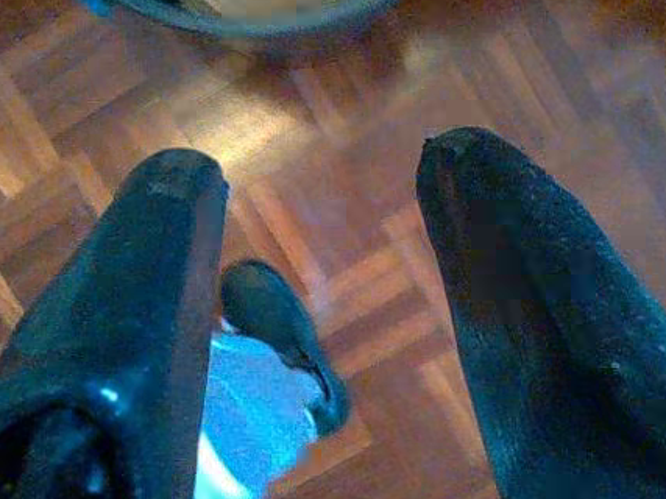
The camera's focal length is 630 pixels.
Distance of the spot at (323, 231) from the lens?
~64.4 cm
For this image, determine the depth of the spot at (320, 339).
~66.1 cm
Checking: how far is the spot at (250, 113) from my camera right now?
~63.3 cm
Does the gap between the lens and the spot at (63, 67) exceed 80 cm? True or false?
False
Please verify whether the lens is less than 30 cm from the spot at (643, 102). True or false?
False
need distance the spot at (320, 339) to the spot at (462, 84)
~29.6 cm
